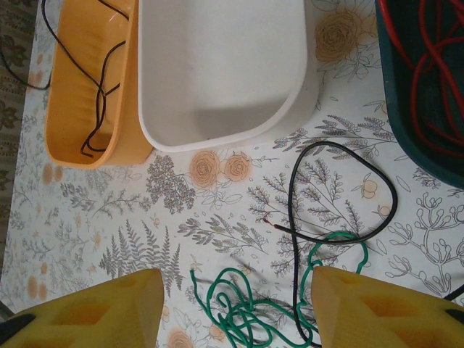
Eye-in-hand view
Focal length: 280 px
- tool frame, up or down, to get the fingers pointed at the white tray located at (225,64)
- up
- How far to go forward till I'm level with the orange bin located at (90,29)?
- 0.378 metres
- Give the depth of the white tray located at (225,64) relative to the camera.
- 0.292 metres
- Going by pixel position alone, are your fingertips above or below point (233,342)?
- above
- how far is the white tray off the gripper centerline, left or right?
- left 0.009 metres
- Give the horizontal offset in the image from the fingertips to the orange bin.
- left 0.201 metres
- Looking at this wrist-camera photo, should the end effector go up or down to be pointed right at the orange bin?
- up
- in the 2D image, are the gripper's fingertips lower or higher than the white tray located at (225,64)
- lower
